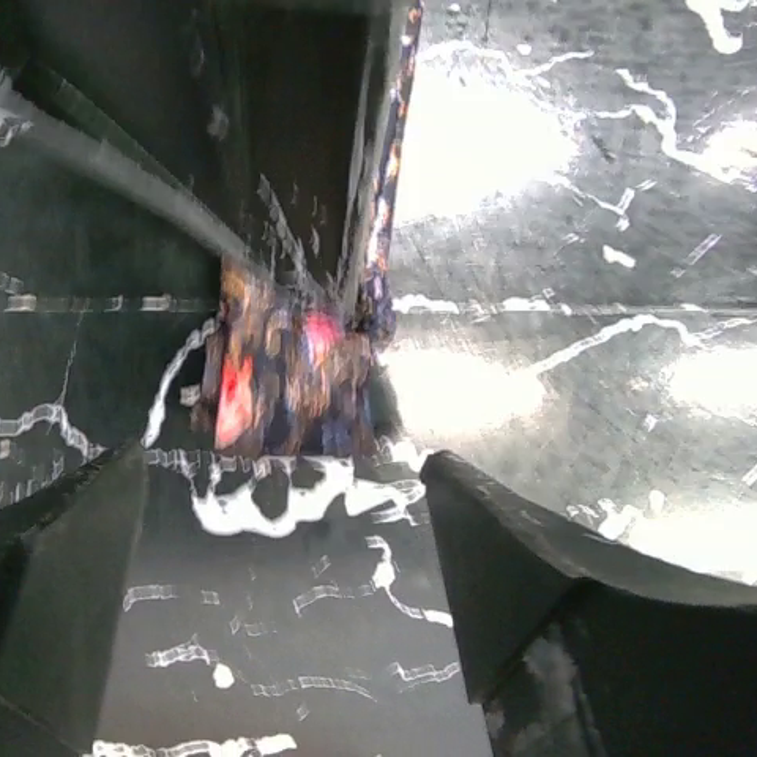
How far is it, along the gripper's heading, from the fingertips to the patterned fabric @ x=289, y=363, in m? Format: JSON

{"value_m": 0.007}

Is the gripper lined up with the patterned fabric @ x=289, y=363 to within 0.04 m? Format: JSON

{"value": true}

